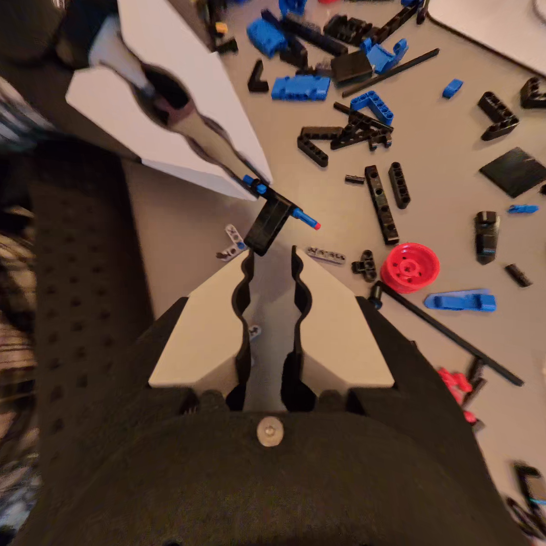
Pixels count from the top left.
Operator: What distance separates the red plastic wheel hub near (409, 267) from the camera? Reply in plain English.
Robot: Seen from the camera, the red plastic wheel hub near (409, 267) lies at a depth of 15.6 cm.
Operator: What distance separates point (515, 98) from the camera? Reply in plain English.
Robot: Seen from the camera, point (515, 98) lies at a depth of 18.9 cm.
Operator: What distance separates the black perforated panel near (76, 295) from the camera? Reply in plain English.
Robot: Seen from the camera, the black perforated panel near (76, 295) lies at a depth of 19.3 cm.
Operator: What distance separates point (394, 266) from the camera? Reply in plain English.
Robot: Seen from the camera, point (394, 266) lies at a depth of 15.9 cm.
